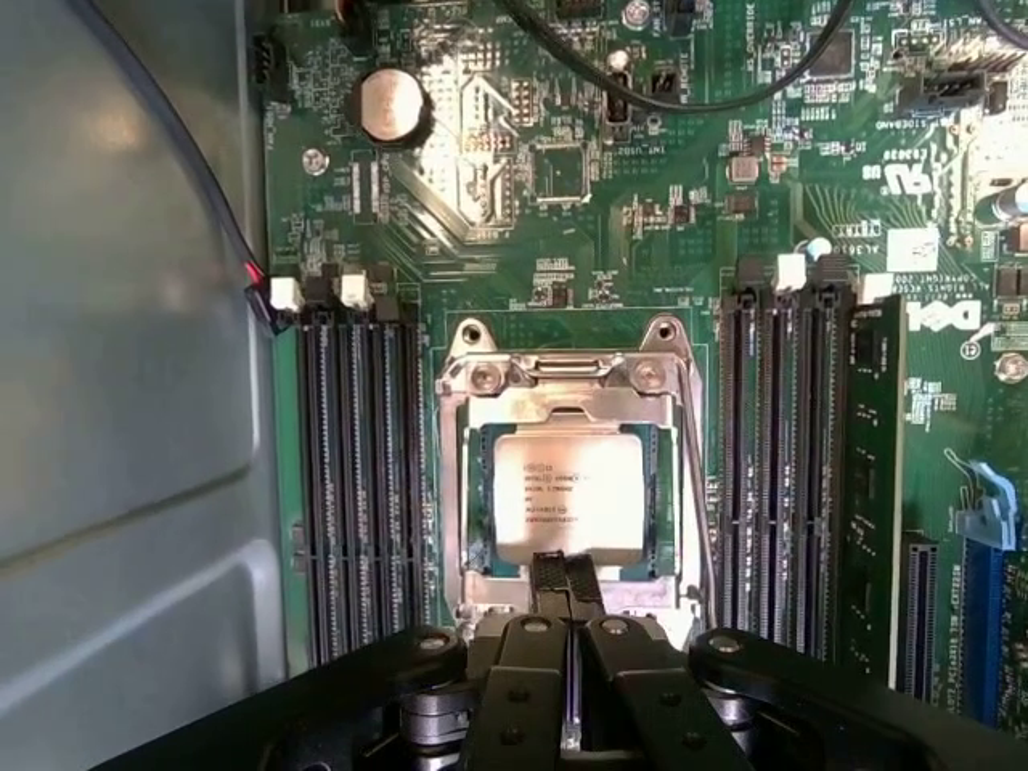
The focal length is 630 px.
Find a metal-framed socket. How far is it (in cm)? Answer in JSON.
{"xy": [468, 386], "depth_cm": 18.4}
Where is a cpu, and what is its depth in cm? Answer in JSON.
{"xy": [566, 493], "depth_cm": 18.0}
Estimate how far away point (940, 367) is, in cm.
17.4
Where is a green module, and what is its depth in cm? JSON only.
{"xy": [874, 481], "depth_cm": 15.6}
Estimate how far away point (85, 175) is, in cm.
12.6
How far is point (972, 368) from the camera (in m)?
0.173
